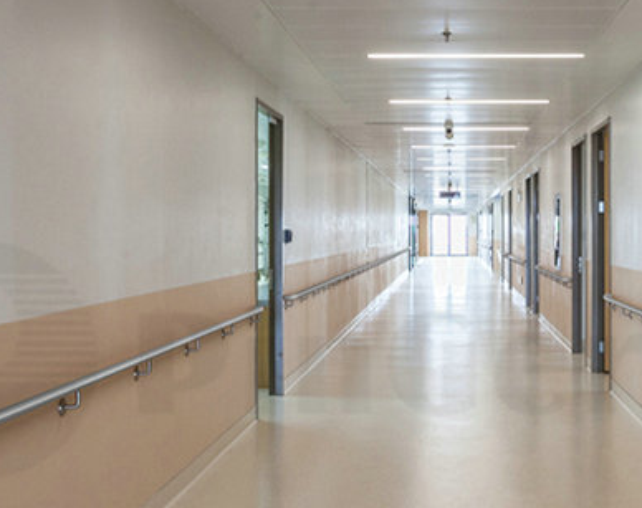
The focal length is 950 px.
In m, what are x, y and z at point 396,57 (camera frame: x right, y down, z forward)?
(0.54, -1.39, 6.84)

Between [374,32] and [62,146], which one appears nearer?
[62,146]

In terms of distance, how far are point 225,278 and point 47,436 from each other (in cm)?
285

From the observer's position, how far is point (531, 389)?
326 inches

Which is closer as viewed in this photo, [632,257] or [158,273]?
[158,273]

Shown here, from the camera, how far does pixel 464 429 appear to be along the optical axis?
6.66m

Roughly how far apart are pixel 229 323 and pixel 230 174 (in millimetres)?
1057

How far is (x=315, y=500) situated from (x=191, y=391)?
3.36ft

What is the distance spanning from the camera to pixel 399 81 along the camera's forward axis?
795 centimetres

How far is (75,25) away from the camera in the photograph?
394 centimetres

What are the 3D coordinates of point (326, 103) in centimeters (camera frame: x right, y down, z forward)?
(6, -143, 921)

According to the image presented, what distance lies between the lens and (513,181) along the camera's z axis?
19761mm

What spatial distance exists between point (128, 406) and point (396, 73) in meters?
4.00

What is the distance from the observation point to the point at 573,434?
255 inches

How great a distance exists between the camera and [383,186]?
1926 centimetres

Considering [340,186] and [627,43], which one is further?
[340,186]

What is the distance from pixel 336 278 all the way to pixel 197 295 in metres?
6.23

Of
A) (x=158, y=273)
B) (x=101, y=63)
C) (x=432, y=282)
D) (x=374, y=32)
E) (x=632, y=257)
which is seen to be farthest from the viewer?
(x=432, y=282)

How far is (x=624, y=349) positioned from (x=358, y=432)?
251 cm

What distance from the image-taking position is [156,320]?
4.89 metres

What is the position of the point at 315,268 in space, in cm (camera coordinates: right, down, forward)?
(-6, 17, 1053)

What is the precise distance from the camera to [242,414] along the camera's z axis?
268 inches

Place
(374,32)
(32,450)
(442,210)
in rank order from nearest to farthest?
(32,450), (374,32), (442,210)
